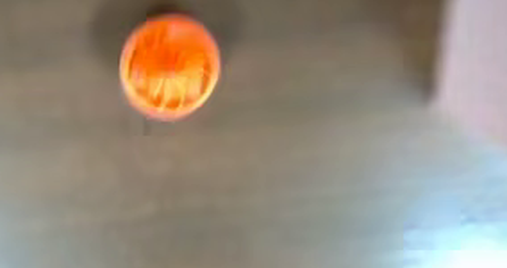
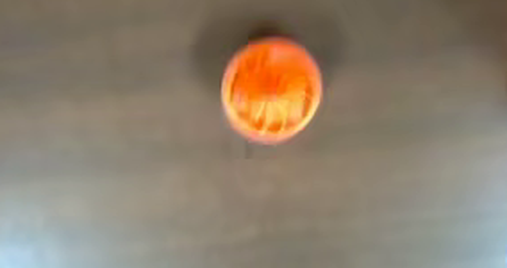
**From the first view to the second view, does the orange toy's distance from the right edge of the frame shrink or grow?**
shrink

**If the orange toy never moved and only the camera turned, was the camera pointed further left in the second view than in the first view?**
yes

